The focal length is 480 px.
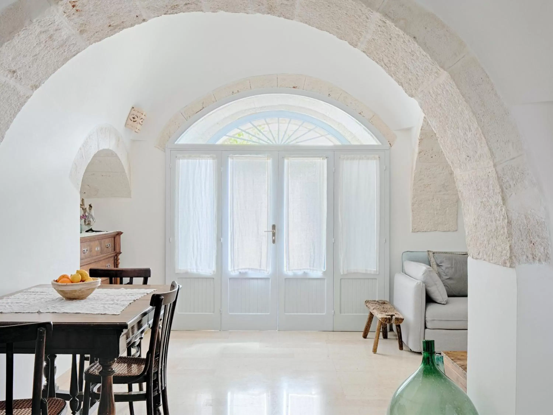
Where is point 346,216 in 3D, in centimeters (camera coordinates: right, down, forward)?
(80, 10, 553)

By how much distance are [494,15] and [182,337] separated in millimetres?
4581

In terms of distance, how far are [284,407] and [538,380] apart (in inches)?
88.8

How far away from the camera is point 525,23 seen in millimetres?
1360

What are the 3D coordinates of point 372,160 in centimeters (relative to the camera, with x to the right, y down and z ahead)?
(110, -54, 554)

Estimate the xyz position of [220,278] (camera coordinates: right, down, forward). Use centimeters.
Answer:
(-65, 81, 552)

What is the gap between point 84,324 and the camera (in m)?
2.15

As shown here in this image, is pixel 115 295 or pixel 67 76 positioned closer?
pixel 115 295

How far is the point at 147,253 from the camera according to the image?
5.51m

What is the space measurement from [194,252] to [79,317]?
3.26 meters

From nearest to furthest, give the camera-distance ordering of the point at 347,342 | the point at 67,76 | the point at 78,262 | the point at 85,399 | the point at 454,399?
1. the point at 454,399
2. the point at 85,399
3. the point at 67,76
4. the point at 78,262
5. the point at 347,342

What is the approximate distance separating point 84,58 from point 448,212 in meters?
4.11

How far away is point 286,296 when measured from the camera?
555 cm

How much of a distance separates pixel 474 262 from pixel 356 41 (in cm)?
91

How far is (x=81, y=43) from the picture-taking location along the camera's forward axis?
6.21 ft

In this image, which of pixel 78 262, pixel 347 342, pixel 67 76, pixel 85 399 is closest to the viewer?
pixel 85 399

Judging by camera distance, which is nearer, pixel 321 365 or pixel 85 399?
pixel 85 399

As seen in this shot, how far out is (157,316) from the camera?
8.02ft

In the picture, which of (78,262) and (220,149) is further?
(220,149)

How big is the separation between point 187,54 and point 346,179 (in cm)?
221

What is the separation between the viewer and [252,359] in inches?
174

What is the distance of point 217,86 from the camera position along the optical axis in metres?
5.38

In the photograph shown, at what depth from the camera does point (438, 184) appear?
17.9 ft
